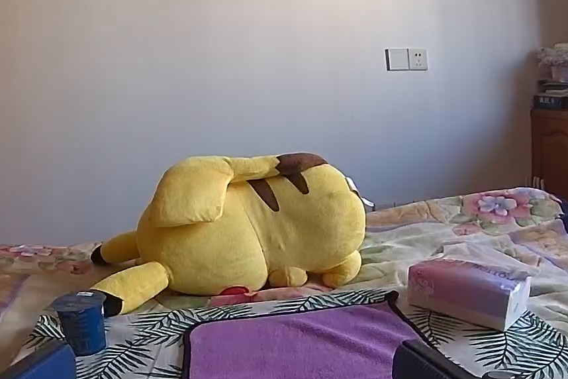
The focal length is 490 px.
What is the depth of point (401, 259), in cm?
84.8
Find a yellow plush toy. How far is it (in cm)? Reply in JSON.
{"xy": [253, 229], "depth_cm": 77.3}
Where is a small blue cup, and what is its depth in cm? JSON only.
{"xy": [83, 330], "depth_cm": 55.3}
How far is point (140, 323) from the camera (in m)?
0.643
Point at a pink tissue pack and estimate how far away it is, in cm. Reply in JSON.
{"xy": [469, 292], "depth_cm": 55.4}
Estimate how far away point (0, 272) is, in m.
0.843
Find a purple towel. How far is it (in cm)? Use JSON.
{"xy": [293, 368], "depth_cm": 50.1}
